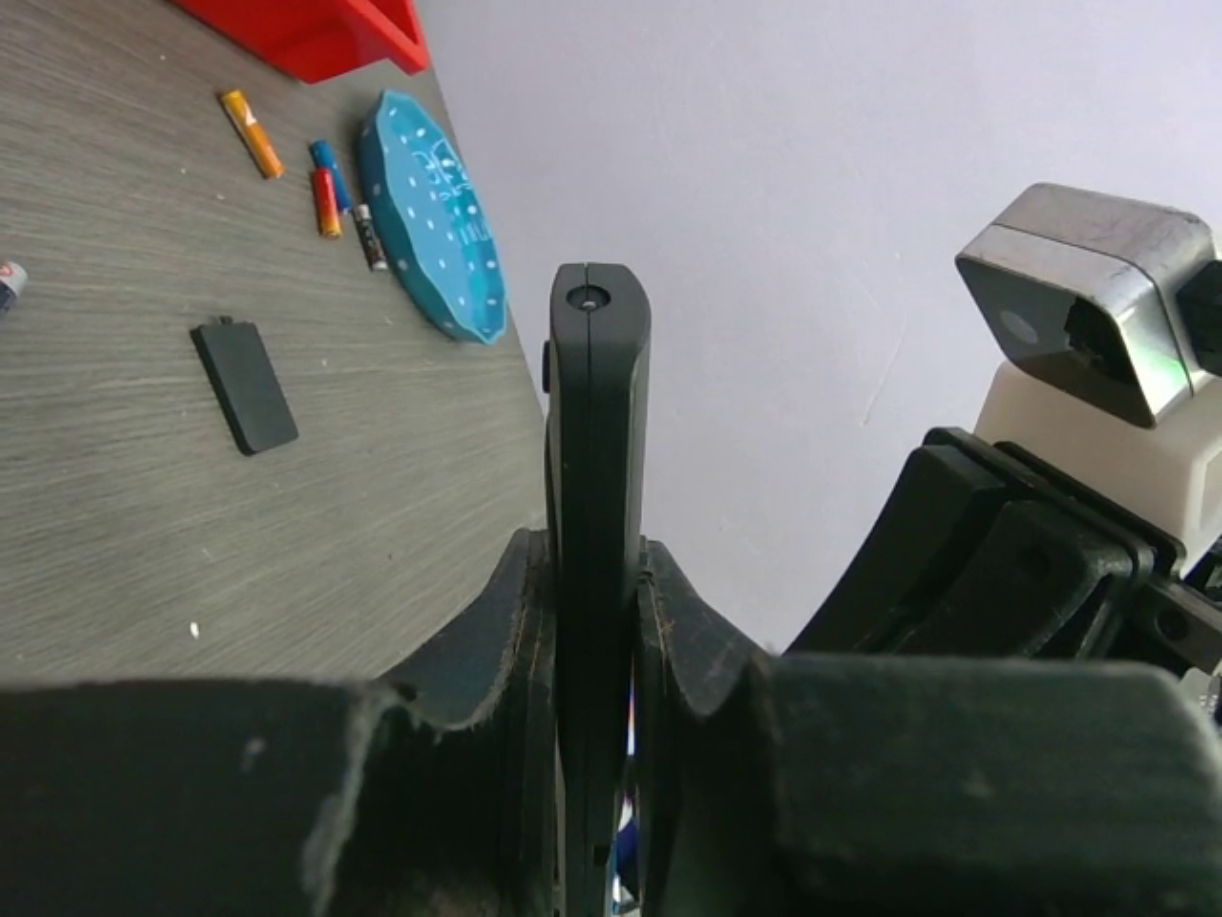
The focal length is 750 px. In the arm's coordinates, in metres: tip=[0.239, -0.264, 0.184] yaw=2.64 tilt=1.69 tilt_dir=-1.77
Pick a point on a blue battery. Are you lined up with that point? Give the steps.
Blue battery: pixel (325, 157)
Where the gripper would land if lowered straight down: left of the image
Offset right in the image ≈ -0.074 m (as if seen from straight overhead; perspective puts the point's pixel right of the landing spot)
Offset up in the image ≈ 0.358 m
Image right, in the arm's axes = (cos(yaw), sin(yaw)) = (cos(2.64), sin(2.64)) = (-0.877, 0.481)
Image up, in the arm's axes = (-sin(yaw), cos(yaw)) = (-0.481, -0.877)
Move = offset right · image right + offset up · image up = -0.074 · (-0.877, 0.481) + 0.358 · (-0.481, -0.877) = (-0.107, -0.350) m
Target = tip + move = (0.239, -0.264) + (-0.107, -0.350) = (0.132, -0.614) m
Distance to move = √((-0.107)² + (-0.350)²) = 0.366 m
Lined up (within 0.02 m)? 0.366 ≥ 0.02, so no
